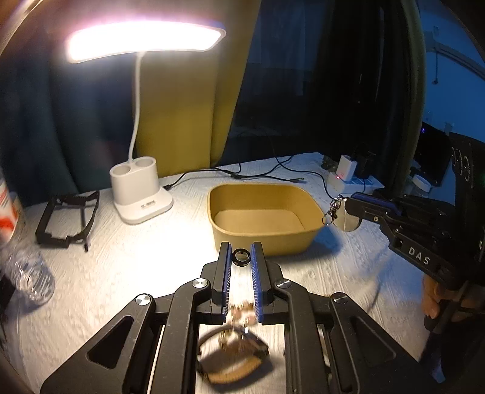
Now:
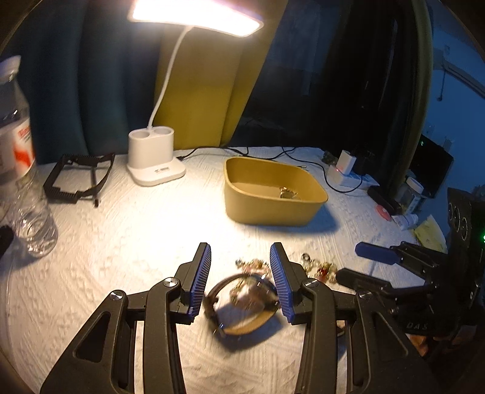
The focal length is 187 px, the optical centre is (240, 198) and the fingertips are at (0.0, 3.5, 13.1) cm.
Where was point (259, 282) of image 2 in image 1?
[243, 335]
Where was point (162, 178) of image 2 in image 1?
[148, 213]
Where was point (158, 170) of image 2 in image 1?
[144, 205]
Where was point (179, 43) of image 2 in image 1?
[138, 70]
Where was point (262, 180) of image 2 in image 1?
[253, 205]
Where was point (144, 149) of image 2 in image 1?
[126, 185]
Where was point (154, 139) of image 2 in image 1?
[135, 173]
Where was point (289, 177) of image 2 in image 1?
[283, 198]
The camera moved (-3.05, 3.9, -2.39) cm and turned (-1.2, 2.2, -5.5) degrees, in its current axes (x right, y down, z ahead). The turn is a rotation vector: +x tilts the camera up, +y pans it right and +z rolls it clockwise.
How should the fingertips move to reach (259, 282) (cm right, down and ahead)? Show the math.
Same point in image 1: (243, 335)
Lens distortion: too large to triangulate
Estimated depth ~ 15.4 cm
Right of the camera ~ 1.7 cm
Down from the camera ~ 7.5 cm
From the fingertips = (right, down, depth) - fingertips = (1.7, 7.5, 15.4) - (0.0, 3.5, 13.1) = (1.7, 4.0, 2.3) cm
Between the fingers? no
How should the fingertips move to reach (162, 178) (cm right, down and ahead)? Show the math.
Same point in image 1: (148, 213)
Lens distortion: too large to triangulate
Estimated depth ~ 29.7 cm
Right of the camera ~ -13.2 cm
Down from the camera ~ -3.4 cm
From the fingertips = (right, down, depth) - fingertips = (-13.2, -3.4, 29.7) - (0.0, 3.5, 13.1) = (-13.2, -6.9, 16.6) cm
Between the fingers? no
